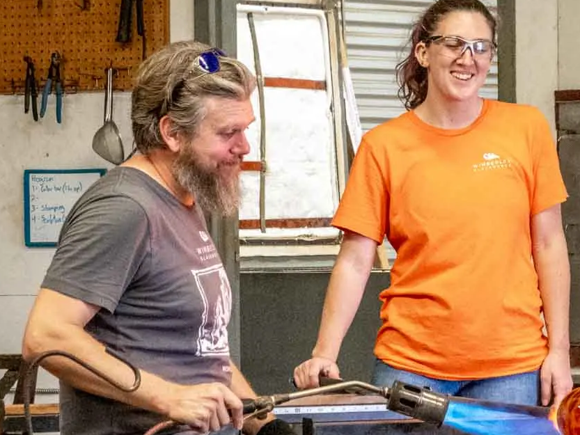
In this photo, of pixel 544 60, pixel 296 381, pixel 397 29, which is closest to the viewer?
pixel 296 381

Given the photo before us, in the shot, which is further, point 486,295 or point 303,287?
point 303,287

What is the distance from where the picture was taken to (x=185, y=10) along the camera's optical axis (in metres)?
13.3

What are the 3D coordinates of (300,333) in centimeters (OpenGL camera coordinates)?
(5, -51, -1508)

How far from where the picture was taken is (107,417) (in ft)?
23.6

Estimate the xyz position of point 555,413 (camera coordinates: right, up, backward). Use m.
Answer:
(0.59, -0.44, -7.65)

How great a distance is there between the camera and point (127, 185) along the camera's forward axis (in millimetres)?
7309

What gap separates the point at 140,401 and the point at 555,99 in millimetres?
5684

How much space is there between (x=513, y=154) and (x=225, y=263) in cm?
422

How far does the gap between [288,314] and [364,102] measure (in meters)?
4.21

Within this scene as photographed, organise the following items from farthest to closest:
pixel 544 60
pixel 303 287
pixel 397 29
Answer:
pixel 397 29, pixel 303 287, pixel 544 60

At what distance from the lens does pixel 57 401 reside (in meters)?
13.6

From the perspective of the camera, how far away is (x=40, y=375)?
13174mm

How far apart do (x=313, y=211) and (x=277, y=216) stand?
0.24 meters

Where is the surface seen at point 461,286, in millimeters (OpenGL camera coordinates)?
(449, -181, -8943)

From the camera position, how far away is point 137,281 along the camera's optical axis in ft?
23.6

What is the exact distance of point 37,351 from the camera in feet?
22.3

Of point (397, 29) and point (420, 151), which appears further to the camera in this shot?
point (397, 29)

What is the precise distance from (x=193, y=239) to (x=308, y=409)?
68cm

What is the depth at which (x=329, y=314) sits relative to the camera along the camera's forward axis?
9.28 metres

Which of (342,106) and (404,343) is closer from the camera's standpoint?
(404,343)

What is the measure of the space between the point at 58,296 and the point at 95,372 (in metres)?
0.20

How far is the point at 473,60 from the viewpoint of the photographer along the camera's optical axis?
8.98 metres
